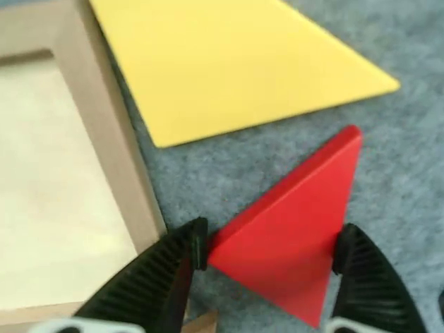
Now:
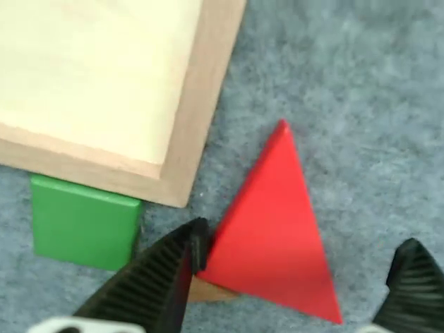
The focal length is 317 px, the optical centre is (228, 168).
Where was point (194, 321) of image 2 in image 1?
out of view
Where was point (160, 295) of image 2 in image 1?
on the gripper
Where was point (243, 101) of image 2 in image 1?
hidden
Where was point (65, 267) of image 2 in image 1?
out of view
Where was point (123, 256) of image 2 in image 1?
out of view
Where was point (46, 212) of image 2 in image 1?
out of view
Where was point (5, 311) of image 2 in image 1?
out of view
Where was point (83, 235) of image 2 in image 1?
out of view
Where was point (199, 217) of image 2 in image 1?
on the gripper
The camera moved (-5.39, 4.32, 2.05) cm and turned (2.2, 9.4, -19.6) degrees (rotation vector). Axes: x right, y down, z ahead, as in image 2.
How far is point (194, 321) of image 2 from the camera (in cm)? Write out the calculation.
Match in image 1: out of view, so can't triangulate
Depth ≈ 15.1 cm
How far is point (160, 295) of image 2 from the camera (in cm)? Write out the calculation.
Match in image 1: it moves with the camera, so can't triangulate
Depth ≈ 8.6 cm
